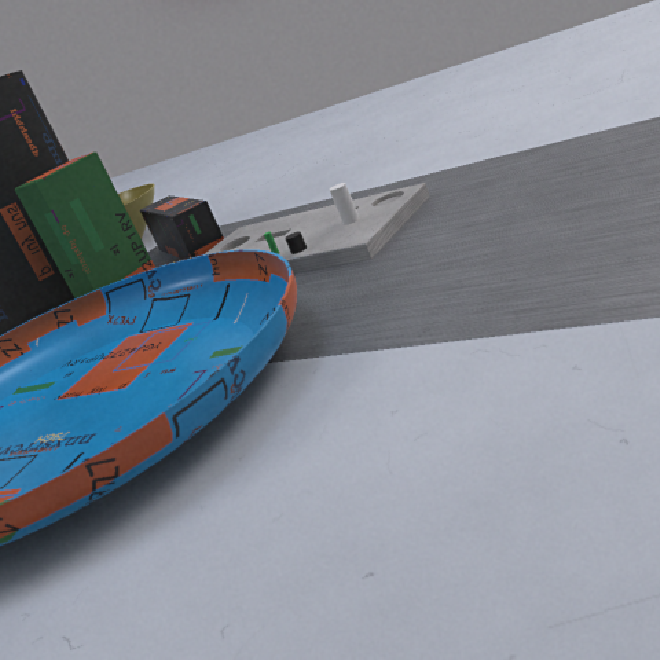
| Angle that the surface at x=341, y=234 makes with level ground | 0 degrees |
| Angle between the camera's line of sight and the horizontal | 21 degrees |
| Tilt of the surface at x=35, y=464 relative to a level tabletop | 0 degrees |
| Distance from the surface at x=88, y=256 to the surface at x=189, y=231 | 8.6 cm |
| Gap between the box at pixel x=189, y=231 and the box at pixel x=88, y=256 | 3.0 cm |
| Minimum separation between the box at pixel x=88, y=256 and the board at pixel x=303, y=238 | 3.4 cm |
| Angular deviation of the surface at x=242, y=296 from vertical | 64 degrees |
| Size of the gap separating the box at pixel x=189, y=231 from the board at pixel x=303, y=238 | 0.9 cm |
